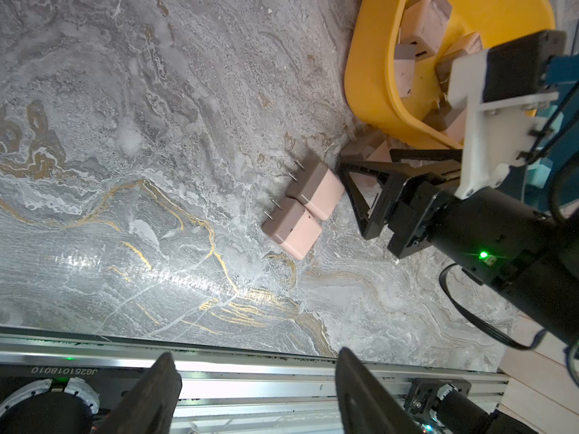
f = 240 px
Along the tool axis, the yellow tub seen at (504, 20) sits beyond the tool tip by 269 mm.
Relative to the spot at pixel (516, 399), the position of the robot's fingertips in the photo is higher.
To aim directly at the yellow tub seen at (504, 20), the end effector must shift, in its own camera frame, up.
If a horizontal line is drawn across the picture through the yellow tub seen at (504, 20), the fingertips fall below it.
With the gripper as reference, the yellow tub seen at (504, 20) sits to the right.
